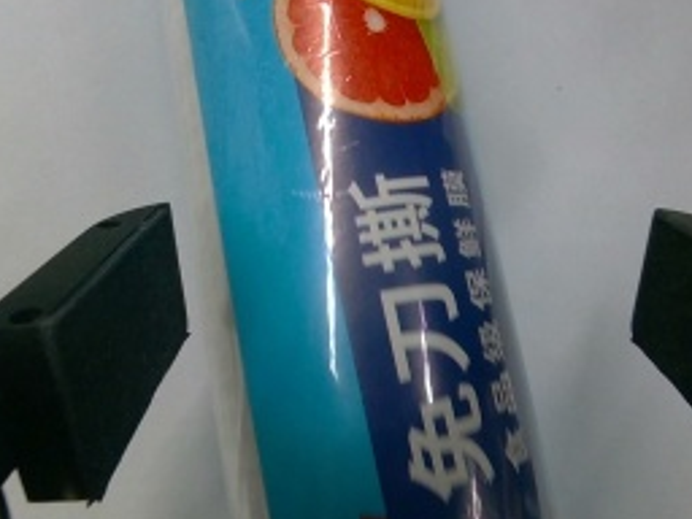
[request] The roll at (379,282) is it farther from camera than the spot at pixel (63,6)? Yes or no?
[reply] no
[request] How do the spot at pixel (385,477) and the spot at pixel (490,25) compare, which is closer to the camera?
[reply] the spot at pixel (385,477)
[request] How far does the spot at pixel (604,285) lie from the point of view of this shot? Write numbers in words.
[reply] fifteen centimetres
